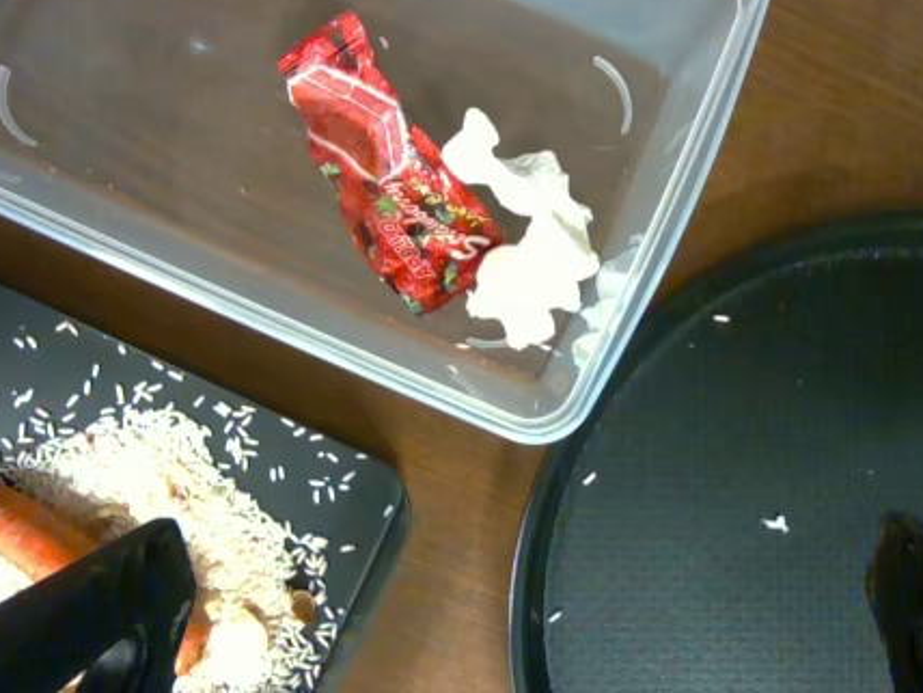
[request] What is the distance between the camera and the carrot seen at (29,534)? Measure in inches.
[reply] about 11.4 in
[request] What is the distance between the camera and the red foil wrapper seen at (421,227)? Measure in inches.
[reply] about 12.3 in
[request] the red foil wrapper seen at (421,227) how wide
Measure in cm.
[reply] about 4.6 cm
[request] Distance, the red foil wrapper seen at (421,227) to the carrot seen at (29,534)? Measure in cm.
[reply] about 20.8 cm
